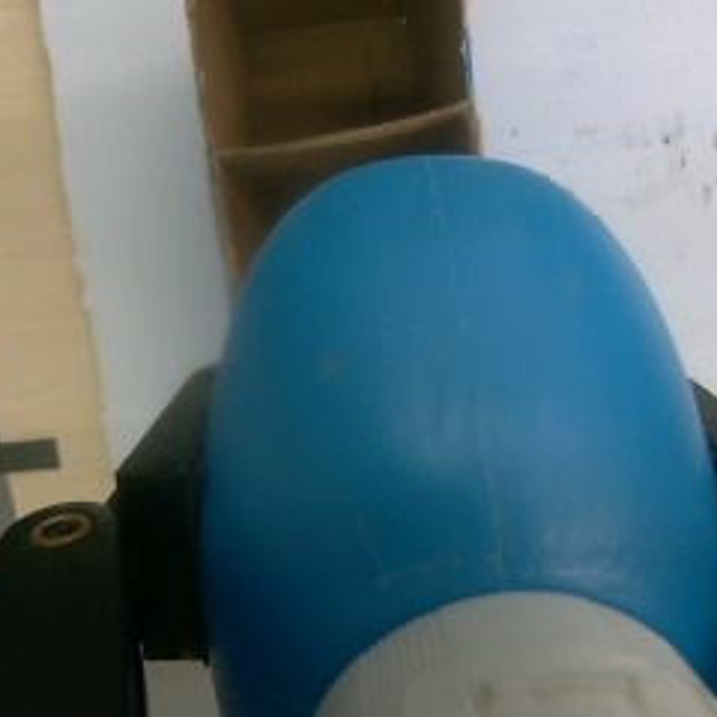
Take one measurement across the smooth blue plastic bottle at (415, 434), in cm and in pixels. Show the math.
Physical size: about 5.8 cm
Edges: (211, 442), (698, 425)
Size in the image = sqrt((698 - 211)^2 + (442 - 425)^2) = 487 px
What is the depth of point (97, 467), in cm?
44.0
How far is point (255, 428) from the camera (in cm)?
7.5
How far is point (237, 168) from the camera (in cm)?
24.8
